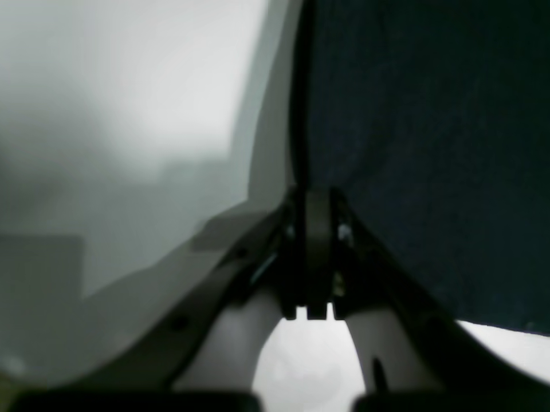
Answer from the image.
What's the depth to the spot at column 67, row 361?
Answer:
13.7 centimeters
How much distance separates the camera from the spot at column 61, row 248?
Answer:
13.7 centimeters
Along the viewing direction, how far away is the spot at column 475, row 35?
Answer:
13.9 centimeters
quick q: the spot at column 392, row 93 under 30 centimeters from the cam?
Answer:
Yes
the camera and the spot at column 462, row 109 more than 7 centimeters apart?
Answer:
Yes
Tell me how far into the scene the spot at column 26, row 190 sits, measured from the camera.
Answer:
13.6 centimeters
